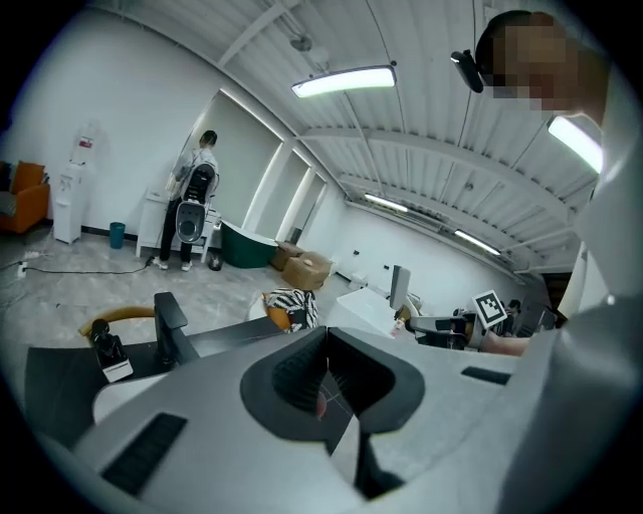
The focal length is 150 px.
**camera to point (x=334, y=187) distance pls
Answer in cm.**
430

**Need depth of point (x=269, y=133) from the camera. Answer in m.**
2.31

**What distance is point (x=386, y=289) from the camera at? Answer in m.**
4.25

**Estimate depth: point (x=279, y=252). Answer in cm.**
304

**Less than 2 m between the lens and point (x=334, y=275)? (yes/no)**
No

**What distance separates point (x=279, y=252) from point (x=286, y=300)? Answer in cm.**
184

